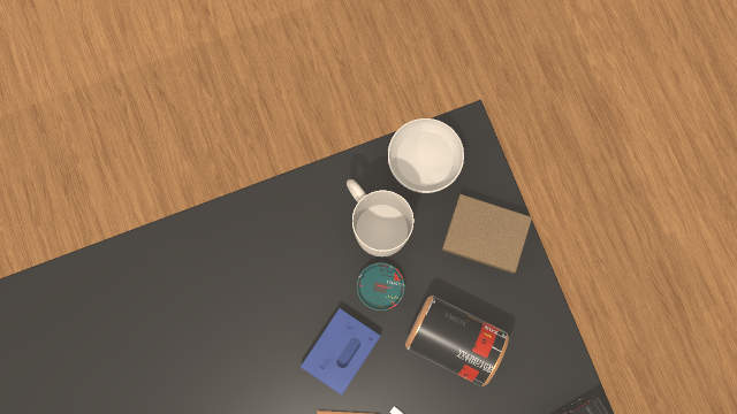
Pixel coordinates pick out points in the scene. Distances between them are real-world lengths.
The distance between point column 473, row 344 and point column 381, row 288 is 15 centimetres.
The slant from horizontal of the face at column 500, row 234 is 0 degrees.
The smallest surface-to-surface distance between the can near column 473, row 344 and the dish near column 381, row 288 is 3 centimetres.
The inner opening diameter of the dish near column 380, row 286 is 6 centimetres.
